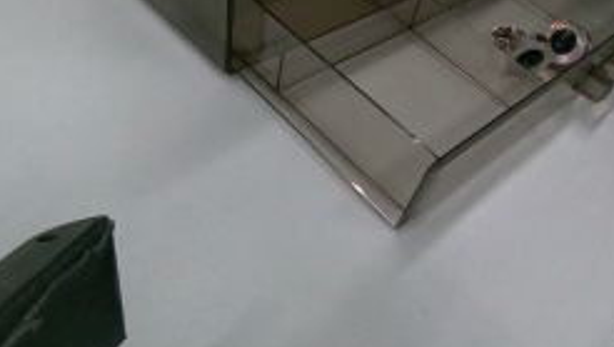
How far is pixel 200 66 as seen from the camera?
0.199 meters

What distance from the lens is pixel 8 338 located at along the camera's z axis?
62mm

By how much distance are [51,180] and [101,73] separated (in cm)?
4.8

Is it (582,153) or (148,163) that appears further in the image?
(582,153)

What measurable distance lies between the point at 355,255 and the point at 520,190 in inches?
2.63

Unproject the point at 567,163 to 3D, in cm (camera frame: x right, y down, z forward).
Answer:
(9.6, -0.4, 19.6)

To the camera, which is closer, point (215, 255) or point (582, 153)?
point (215, 255)

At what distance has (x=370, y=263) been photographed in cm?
15.7

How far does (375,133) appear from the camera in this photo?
0.160 m

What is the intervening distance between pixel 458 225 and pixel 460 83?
0.228 ft

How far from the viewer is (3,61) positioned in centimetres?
18.6

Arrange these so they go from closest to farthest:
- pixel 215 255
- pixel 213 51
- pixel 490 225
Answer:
pixel 215 255 < pixel 490 225 < pixel 213 51

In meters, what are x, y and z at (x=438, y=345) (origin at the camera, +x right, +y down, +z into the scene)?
(0.035, 0.047, 0.143)

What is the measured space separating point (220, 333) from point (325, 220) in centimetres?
4.7

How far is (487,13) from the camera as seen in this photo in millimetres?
250

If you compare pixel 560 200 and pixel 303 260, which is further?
pixel 560 200

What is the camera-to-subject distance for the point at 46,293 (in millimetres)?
70

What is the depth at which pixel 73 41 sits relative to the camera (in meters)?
0.198

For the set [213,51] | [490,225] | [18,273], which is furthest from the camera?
[213,51]

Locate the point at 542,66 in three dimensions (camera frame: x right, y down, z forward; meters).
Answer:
(0.099, -0.045, 0.226)

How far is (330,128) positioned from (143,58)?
0.074 meters

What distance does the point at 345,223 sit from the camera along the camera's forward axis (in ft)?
0.540

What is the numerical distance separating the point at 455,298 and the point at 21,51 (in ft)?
0.544
